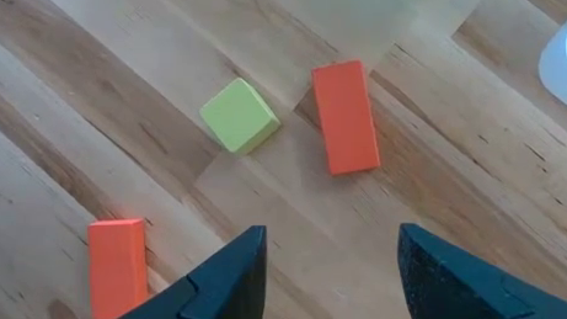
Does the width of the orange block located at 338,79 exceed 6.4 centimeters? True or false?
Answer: false
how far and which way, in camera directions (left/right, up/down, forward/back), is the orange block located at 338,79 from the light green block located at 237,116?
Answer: 5.5 centimeters to the right, 2.2 centimeters up, 1.0 centimeters forward
